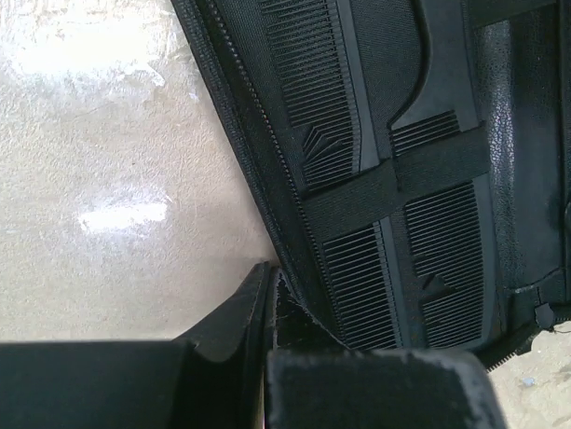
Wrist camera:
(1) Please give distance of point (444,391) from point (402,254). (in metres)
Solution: 0.127 m
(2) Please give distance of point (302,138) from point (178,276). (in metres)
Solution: 0.073 m
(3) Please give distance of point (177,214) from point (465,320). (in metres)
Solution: 0.142 m
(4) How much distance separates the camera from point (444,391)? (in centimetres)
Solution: 3.1 cm
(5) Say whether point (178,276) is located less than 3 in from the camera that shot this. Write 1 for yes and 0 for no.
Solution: 0
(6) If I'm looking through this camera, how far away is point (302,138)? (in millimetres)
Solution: 130 mm
